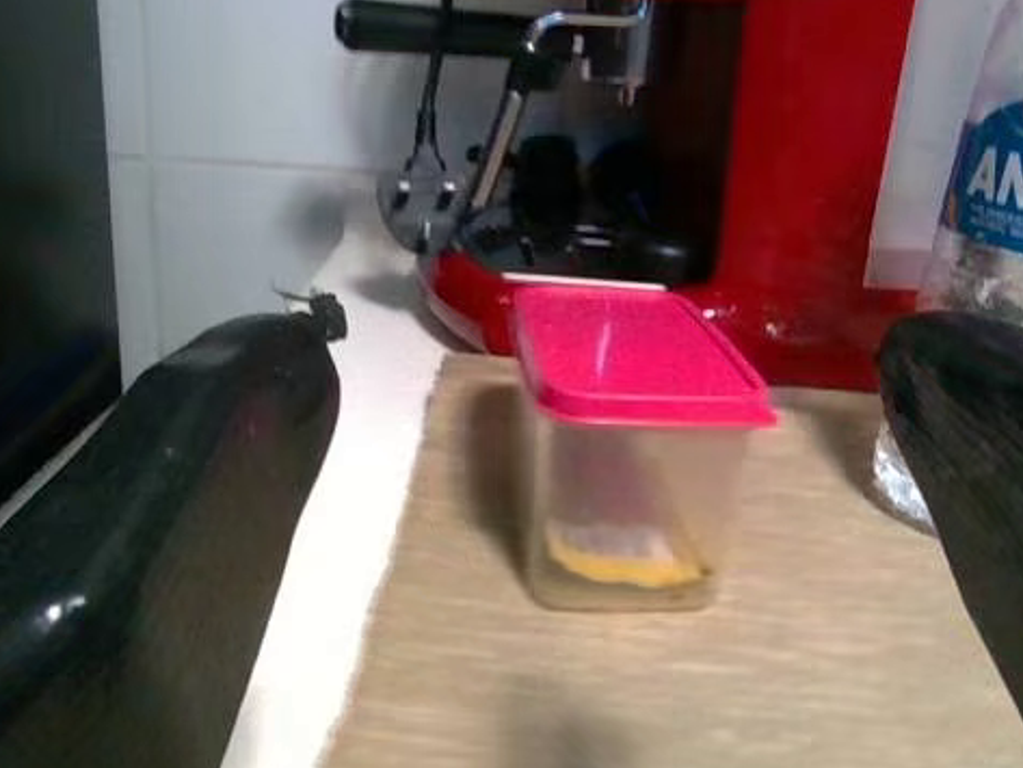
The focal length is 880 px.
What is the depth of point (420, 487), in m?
0.295
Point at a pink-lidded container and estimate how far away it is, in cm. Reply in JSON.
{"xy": [647, 407], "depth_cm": 21.7}
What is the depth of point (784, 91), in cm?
35.3
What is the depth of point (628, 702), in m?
0.215
